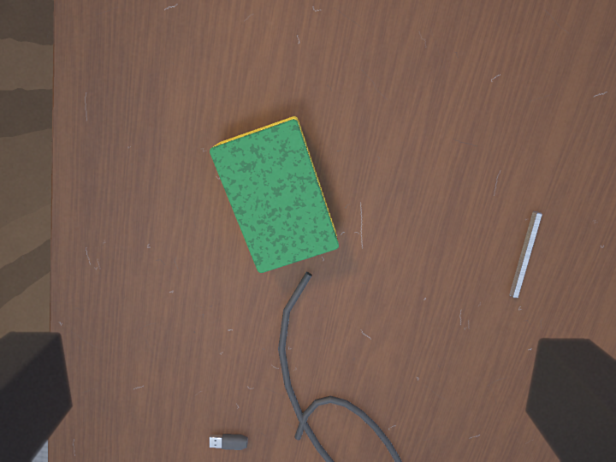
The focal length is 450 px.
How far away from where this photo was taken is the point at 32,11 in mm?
676

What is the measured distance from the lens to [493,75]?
0.346m

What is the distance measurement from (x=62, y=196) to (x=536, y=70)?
1.272ft

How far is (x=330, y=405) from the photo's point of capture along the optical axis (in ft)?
1.434

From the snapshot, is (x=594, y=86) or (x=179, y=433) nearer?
(x=594, y=86)

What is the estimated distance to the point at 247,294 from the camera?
0.400m

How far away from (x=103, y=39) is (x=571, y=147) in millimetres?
371

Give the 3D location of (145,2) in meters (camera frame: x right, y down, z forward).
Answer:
(-0.118, -0.165, 0.327)

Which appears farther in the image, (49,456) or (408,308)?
(49,456)

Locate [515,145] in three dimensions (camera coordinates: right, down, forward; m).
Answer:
(0.166, -0.069, 0.362)

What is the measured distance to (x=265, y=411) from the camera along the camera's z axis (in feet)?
1.437

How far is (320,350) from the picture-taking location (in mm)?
418

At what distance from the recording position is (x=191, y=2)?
32.8 centimetres

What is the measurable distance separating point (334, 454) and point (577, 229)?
312 mm

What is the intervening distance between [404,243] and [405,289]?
4.4cm

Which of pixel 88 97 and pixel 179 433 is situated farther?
pixel 179 433

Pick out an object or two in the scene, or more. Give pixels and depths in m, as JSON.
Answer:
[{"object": "sponge", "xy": [275, 194], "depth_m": 0.337}, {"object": "USB stick", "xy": [228, 441], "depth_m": 0.437}]

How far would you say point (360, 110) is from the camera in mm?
353
